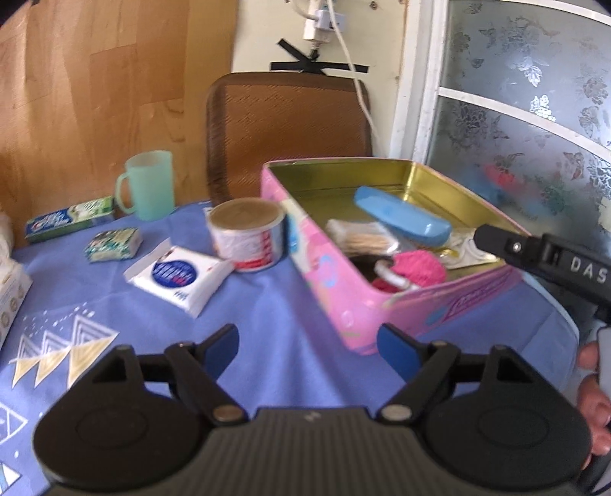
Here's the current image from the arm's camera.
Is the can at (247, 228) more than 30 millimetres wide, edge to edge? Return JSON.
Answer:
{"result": true}
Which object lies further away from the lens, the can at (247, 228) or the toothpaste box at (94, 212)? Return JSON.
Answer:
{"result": "toothpaste box"}
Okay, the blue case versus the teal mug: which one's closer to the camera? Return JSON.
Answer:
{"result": "blue case"}
